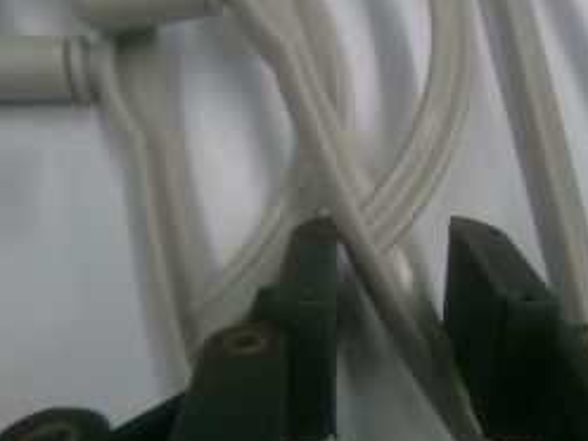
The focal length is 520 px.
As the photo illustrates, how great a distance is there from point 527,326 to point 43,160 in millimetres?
100

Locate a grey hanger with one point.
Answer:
(342,193)

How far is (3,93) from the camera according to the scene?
11.2 cm

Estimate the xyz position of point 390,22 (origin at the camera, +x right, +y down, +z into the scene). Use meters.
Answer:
(0.026, -0.053, 0.136)

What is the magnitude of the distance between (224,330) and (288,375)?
0.43 inches

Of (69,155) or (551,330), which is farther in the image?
(69,155)

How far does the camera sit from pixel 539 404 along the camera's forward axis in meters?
0.07

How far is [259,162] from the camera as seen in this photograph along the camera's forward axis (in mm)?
104

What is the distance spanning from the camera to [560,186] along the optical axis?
12.1 cm

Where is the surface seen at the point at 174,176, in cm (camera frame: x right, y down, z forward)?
(-2.5, -0.9, 11.4)

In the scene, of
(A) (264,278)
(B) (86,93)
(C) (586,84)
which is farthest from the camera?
(C) (586,84)

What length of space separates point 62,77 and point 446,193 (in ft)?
0.28

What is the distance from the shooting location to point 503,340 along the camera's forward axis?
0.224 ft

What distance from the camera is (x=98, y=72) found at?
113mm

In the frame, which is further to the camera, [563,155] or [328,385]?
[563,155]

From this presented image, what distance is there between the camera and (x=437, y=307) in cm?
9.9

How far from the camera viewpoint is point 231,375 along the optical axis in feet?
0.20
